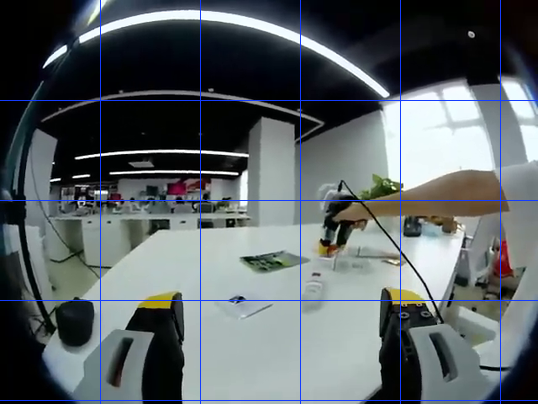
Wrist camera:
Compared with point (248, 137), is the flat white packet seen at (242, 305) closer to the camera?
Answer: Yes.
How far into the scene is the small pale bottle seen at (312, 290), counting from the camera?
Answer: 0.8 feet.
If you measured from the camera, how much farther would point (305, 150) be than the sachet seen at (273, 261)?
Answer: 11.8 feet.
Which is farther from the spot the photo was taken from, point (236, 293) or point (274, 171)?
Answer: Point (274, 171).
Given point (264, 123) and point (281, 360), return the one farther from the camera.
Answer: Point (264, 123).
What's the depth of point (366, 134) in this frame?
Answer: 8.3 feet.
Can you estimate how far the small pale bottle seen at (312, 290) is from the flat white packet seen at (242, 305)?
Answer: 0.4 feet.
